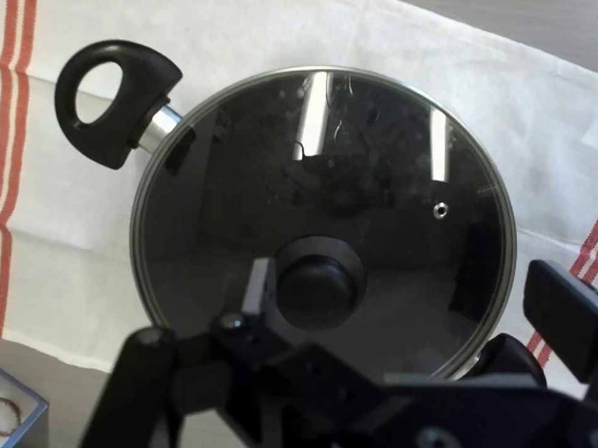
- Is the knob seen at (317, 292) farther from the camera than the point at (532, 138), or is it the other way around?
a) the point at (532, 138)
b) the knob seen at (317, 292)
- a
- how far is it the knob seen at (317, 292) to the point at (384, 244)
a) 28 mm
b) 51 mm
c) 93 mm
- b
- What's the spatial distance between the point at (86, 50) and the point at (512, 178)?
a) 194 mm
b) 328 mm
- b
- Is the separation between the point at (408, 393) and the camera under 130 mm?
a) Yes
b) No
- a
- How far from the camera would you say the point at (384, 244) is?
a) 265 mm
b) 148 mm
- a
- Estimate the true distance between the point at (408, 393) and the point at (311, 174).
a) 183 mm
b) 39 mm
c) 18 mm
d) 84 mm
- a
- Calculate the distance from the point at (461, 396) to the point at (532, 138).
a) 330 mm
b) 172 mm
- a
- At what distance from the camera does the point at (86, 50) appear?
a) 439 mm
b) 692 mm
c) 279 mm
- c
